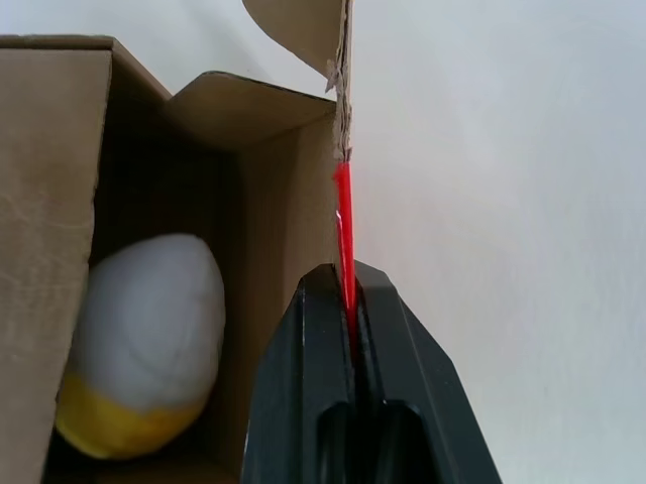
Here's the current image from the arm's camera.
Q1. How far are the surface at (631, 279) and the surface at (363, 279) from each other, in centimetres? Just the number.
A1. 16.1

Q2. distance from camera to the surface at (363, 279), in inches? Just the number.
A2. 2.9

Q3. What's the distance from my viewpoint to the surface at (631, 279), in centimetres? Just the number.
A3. 17.0

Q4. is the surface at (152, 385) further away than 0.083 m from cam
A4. Yep

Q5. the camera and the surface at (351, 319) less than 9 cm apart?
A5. Yep

